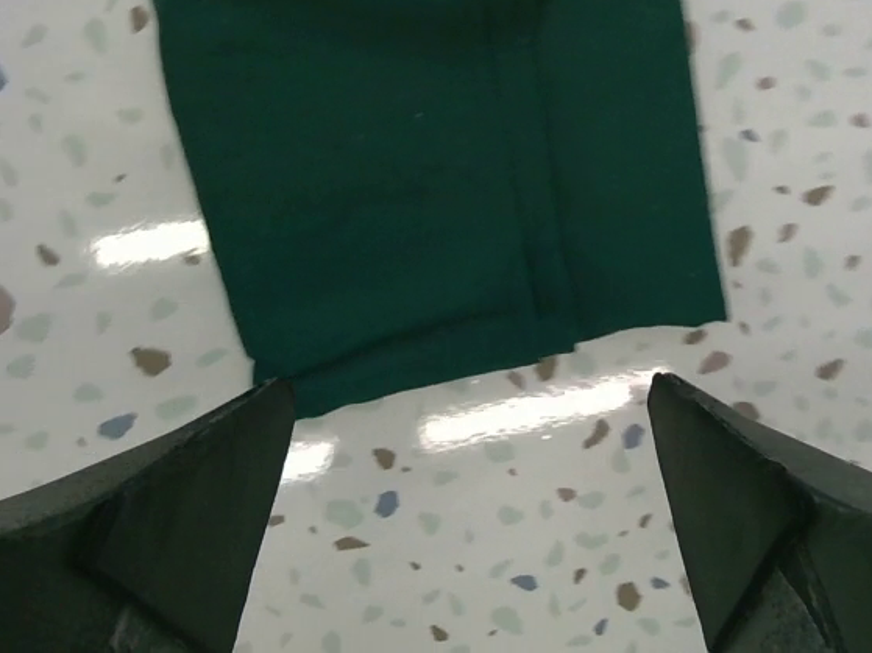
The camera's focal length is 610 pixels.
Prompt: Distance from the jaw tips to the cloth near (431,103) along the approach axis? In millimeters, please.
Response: Something like 183 mm.

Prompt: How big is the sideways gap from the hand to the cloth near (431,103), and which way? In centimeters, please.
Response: 2.7 cm to the left, more or less.

